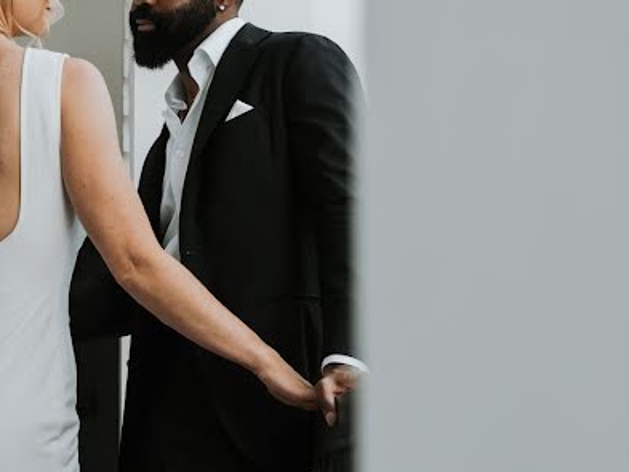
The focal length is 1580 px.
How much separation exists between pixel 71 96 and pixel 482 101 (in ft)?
6.28

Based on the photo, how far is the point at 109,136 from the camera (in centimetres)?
229

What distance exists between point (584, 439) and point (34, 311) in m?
1.89

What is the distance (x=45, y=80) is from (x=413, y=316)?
193cm

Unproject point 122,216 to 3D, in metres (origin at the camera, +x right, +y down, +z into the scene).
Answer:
(-0.27, -0.03, 2.23)

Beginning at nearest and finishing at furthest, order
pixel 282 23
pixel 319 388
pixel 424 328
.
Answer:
pixel 424 328, pixel 319 388, pixel 282 23

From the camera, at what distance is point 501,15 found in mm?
422

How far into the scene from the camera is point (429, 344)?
0.42m

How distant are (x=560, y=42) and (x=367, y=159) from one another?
0.06 metres

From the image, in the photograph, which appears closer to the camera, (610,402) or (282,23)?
(610,402)

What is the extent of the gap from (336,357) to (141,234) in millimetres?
327

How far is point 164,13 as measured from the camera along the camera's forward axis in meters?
2.82

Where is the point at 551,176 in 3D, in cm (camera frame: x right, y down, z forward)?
(6, -2, 42)

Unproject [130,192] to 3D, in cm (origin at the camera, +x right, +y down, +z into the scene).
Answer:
(-26, -6, 226)

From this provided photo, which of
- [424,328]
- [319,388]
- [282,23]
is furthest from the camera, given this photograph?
[282,23]

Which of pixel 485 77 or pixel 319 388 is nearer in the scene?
pixel 485 77

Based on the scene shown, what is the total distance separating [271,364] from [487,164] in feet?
5.72

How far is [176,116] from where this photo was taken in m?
2.69

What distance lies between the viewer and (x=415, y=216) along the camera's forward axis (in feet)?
1.37

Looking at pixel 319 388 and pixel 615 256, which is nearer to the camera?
pixel 615 256

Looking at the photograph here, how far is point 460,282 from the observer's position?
0.42m

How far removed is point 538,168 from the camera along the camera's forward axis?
42 cm

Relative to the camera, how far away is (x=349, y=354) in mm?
2229
